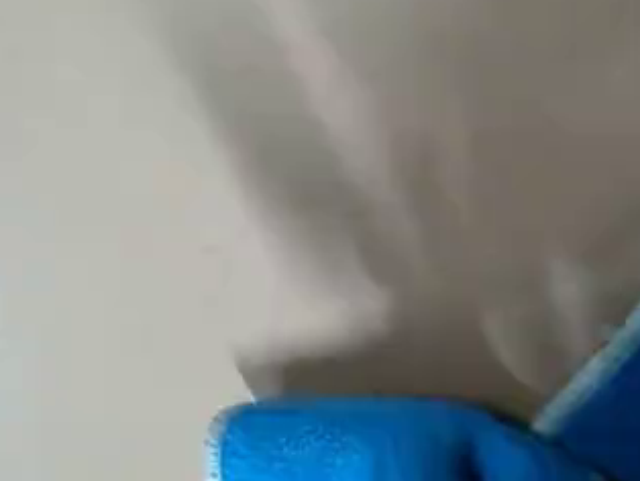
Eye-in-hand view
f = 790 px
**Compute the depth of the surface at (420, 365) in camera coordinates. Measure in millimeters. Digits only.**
178

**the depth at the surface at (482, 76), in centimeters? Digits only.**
14.4

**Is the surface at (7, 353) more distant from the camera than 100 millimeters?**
Yes.

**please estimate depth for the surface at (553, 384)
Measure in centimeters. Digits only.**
16.8

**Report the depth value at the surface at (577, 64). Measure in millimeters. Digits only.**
137

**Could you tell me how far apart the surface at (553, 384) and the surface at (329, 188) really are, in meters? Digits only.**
0.065

